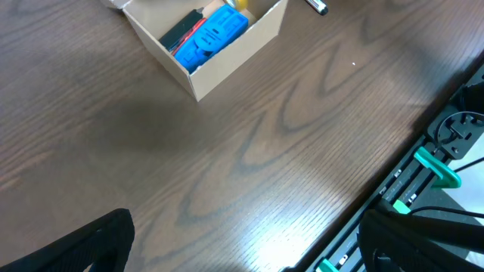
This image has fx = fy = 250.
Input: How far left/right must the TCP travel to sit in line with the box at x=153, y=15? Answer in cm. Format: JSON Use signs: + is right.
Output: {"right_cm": -13.9}
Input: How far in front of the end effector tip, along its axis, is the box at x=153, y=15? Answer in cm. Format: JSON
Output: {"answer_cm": 34.9}
